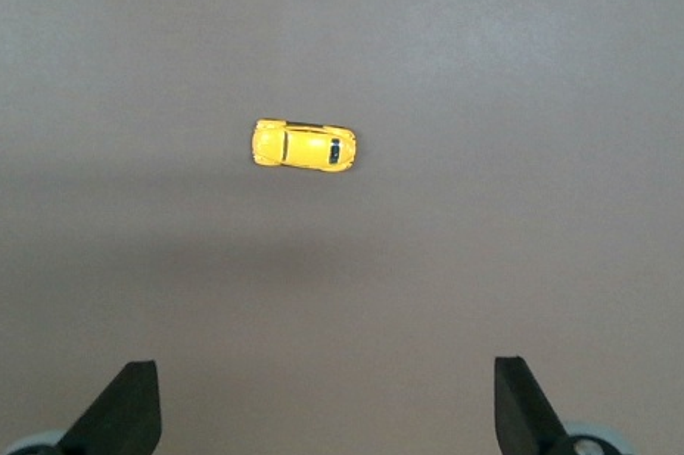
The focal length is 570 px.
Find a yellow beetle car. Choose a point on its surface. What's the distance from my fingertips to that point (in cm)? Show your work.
Where the fingertips would meet: pixel (328, 367), depth ≈ 16.4 cm
Yellow beetle car: pixel (308, 146), depth ≈ 56.3 cm
Forward = object depth − fingertip depth = 56.3 − 16.4 = 39.9 cm
Right of the fingertips ≈ -4.6 cm
Down from the fingertips ≈ -7.3 cm
Straight-line distance = √(forward² + right² + down²) = √(39.9² + (-4.6)² + (-7.3)²) = 40.8 cm
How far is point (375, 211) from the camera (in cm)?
60.5
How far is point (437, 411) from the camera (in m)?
0.630
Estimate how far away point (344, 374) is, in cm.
62.8
